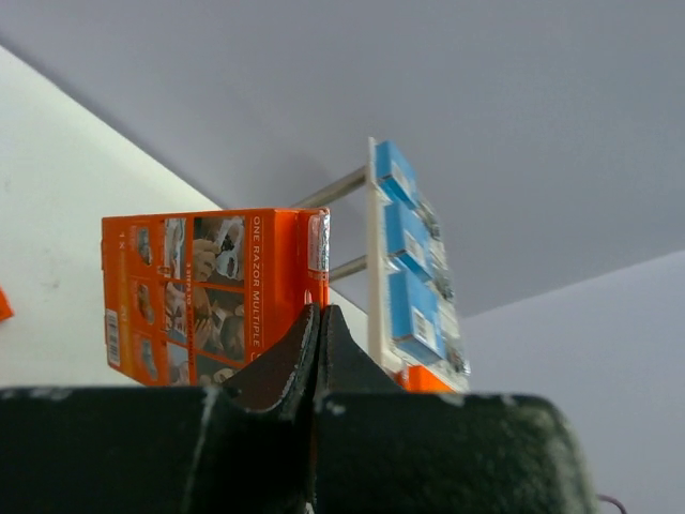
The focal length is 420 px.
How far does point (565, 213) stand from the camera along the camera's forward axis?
80.2cm

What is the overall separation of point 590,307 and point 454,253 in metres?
0.348

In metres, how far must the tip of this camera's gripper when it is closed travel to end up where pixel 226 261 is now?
0.050

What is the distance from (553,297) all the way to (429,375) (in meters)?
0.760

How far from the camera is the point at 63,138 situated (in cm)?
58.7

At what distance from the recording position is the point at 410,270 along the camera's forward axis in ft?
1.600

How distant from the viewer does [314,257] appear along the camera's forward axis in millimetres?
151

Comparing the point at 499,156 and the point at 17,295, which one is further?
the point at 499,156

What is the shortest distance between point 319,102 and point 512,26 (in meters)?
0.274

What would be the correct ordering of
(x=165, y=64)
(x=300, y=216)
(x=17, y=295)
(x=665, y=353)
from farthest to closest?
(x=665, y=353)
(x=165, y=64)
(x=17, y=295)
(x=300, y=216)

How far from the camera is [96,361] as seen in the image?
20.24 inches

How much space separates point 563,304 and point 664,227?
0.261 m

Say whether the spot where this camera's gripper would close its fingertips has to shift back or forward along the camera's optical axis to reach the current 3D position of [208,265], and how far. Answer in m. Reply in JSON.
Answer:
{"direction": "forward", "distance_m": 0.030}

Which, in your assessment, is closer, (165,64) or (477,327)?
(165,64)

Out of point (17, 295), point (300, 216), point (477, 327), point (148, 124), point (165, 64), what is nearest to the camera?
point (300, 216)

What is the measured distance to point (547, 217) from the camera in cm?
81.4

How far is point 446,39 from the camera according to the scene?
1.790ft

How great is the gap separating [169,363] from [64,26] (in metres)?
0.563

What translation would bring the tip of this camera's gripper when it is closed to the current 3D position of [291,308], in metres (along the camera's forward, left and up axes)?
(0.007, 0.013, 0.000)

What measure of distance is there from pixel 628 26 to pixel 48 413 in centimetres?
70.2

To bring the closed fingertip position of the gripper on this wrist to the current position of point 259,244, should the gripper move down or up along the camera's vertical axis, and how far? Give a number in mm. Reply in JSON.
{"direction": "up", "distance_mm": 24}

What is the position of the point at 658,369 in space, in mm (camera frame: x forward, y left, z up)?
(820, -628, -213)

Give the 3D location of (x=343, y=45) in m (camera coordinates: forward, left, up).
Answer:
(0.556, -0.004, 0.287)

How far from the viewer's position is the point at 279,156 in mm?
705

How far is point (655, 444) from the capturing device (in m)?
0.771

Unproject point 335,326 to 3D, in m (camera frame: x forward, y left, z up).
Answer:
(0.116, 0.001, -0.018)
